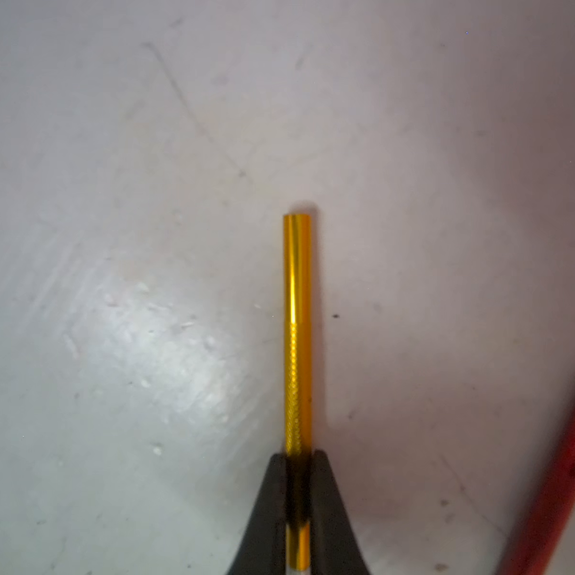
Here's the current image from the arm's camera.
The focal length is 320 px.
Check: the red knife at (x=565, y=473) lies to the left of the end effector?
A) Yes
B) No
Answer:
B)
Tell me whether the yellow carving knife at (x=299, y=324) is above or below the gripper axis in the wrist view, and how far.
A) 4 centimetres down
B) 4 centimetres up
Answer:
B)
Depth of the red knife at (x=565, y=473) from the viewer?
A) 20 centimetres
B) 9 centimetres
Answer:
B)
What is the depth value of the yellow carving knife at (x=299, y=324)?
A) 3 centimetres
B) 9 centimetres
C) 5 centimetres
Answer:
B)
